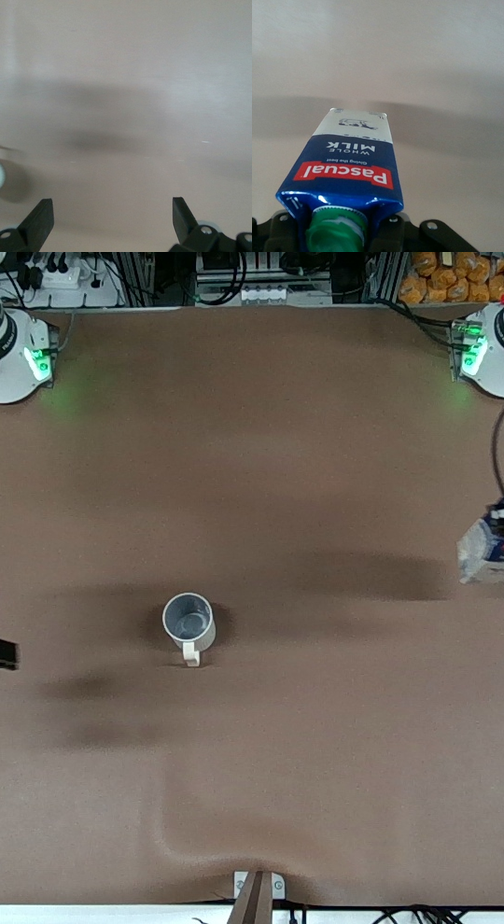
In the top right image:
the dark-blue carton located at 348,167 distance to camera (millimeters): 128
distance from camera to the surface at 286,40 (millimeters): 387
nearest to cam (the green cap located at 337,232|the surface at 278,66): green cap located at 337,232
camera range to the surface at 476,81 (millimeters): 423
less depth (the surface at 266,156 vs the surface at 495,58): surface at 495,58
